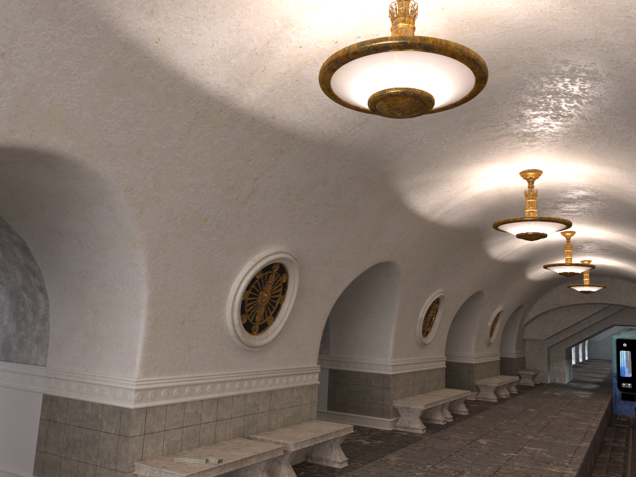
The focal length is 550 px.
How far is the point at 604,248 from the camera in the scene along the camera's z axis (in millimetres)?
13208

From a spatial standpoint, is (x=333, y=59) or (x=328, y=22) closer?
(x=333, y=59)

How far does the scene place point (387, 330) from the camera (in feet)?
33.3

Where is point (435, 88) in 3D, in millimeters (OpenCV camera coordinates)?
(675, -861, 3160)

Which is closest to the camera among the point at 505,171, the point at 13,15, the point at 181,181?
the point at 13,15

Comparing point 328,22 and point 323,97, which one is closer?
point 328,22

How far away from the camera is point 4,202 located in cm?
498

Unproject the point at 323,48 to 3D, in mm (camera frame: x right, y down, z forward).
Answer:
(45, -1451, 4197)

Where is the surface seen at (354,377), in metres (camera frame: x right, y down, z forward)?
(0.68, 2.61, 10.36)

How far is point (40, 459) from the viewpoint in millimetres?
5385

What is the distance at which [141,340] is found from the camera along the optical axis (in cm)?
498

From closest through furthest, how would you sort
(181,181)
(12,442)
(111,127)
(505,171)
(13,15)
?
(13,15) → (111,127) → (181,181) → (12,442) → (505,171)

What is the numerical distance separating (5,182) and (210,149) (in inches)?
67.3

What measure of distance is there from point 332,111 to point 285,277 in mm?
2324

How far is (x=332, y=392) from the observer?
10.5m

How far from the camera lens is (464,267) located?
460 inches

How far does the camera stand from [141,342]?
4.98 metres

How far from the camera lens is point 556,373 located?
72.9 ft

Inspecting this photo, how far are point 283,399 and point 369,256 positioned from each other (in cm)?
244

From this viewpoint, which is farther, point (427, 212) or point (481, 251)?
point (481, 251)

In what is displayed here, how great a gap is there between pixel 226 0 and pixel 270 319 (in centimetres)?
397

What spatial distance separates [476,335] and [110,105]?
13.3 metres

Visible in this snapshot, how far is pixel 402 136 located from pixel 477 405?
33.2 ft
